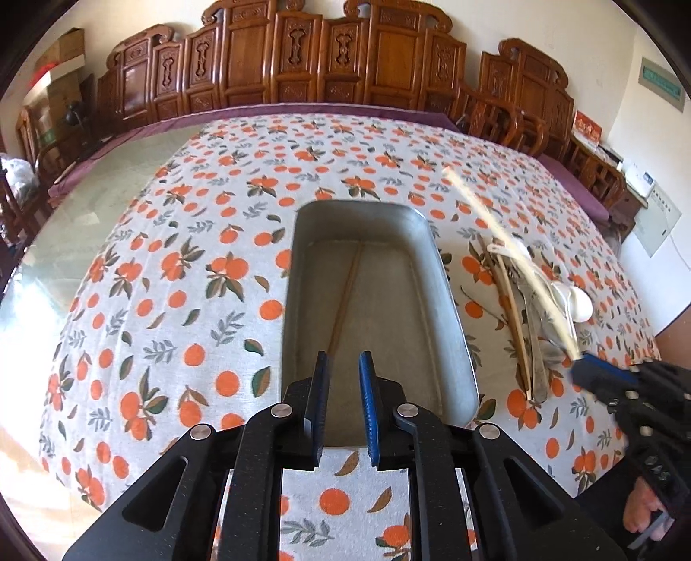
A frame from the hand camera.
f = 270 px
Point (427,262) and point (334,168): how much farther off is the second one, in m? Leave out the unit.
0.148
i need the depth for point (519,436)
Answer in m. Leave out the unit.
0.173
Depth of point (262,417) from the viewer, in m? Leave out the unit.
0.072
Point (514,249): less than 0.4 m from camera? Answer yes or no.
yes
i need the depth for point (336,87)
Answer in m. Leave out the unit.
0.967
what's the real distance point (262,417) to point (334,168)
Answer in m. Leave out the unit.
0.389
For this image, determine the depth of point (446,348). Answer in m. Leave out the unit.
0.195
